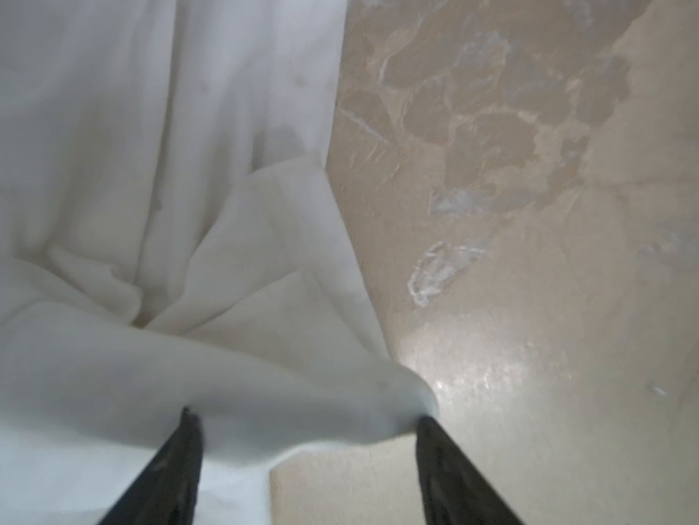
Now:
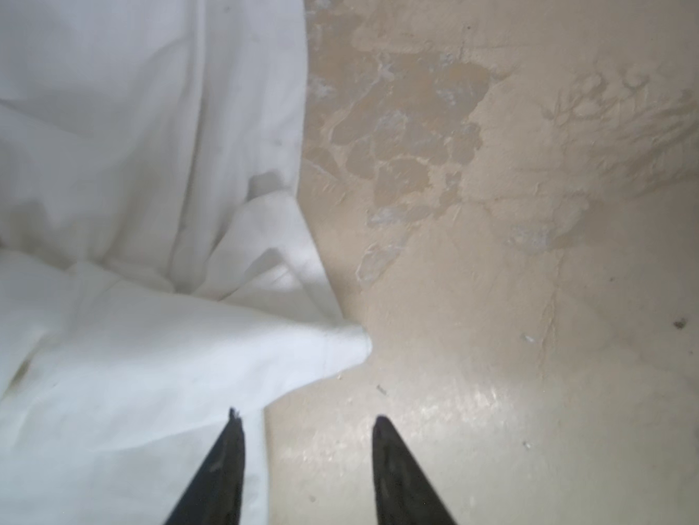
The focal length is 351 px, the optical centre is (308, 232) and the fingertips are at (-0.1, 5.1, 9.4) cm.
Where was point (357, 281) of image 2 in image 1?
[410, 295]
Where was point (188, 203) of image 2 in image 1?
[163, 171]
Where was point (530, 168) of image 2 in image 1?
out of view
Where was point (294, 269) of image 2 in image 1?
[317, 278]
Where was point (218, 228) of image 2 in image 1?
[206, 213]
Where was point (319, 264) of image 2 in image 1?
[355, 270]
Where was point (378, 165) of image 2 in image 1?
[455, 121]
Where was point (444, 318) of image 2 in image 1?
[534, 355]
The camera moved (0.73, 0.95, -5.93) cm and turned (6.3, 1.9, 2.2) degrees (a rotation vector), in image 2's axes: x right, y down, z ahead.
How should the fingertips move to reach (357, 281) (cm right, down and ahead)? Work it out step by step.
In image 1: (410, 295)
Lens distortion: small
With the camera's turn undone = (410, 295) rotated by (-6.3, -1.9, -2.2) degrees = (403, 331)
Disparity in y = 331 - 281 = 50 px
Pixels from centre = 331 - 232 = 99 px
Depth = (focal length · move down - pixels from centre · move ahead) / disparity = (351 · 0.95 - 99 · (-5.93)) / 50 = (333.45 - (-587.07)) / 50 = 920.52 / 50 = 18.4 cm
Right of the camera ≈ 2.6 cm
Down from the camera ≈ 2.4 cm
Offset = (right, down, depth) - fingertips = (2.6, 2.4, 18.4) - (-0.1, 5.1, 9.4) = (2.7, -2.7, 9.0) cm
Would closing now pinch that exact spot? no
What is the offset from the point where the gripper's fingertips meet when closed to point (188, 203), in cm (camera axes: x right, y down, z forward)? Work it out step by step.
In image 1: (163, 171)
Lens distortion: small
With the camera's turn undone = (163, 171) rotated by (-6.3, -1.9, -2.2) degrees = (150, 215)
Disparity in x = 150 - 188 = -38 px
Pixels from centre = 150 - 308 = -158 px
Depth = (focal length · move right - pixels from centre · move ahead) / disparity = (351 · 0.73 - (-158) · (-5.93)) / (-38) = (256.23 - 936.94) / (-38) = -680.71 / (-38) = 17.9 cm
Right of the camera ≈ -6.1 cm
Down from the camera ≈ -1.3 cm
Offset = (right, down, depth) - fingertips = (-6.1, -1.3, 17.9) - (-0.1, 5.1, 9.4) = (-6.0, -6.4, 8.5) cm
Would closing now pinch that exact spot? no
